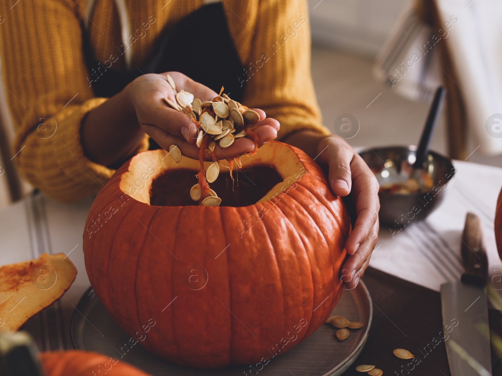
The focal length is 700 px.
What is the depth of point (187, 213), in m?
0.665
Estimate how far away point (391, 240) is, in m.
0.908
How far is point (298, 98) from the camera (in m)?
1.059
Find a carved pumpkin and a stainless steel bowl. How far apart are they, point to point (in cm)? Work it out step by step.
Carved pumpkin: at (218, 256), depth ≈ 65.6 cm
Stainless steel bowl: at (401, 172), depth ≈ 102.0 cm
Difference in the image plane ≈ 25.6 cm
Depth difference = 102.0 − 65.6 = 36.4 cm
Total distance = √(difference in the image plane² + depth difference²) = √(25.6² + 36.4²) = 44.5 cm
